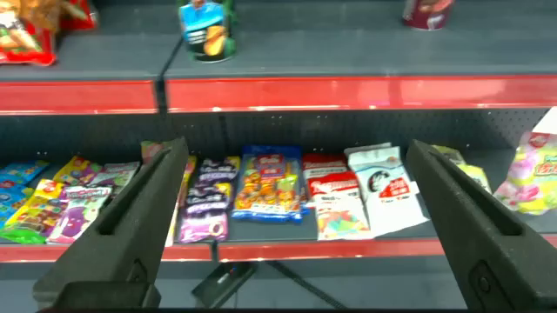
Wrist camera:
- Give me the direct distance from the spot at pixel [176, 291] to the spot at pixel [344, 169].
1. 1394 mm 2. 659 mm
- 2
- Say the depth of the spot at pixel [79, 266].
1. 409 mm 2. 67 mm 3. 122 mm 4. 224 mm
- 2
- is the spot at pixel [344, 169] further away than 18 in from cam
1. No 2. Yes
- 2
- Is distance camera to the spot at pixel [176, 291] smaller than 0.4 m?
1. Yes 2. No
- 2
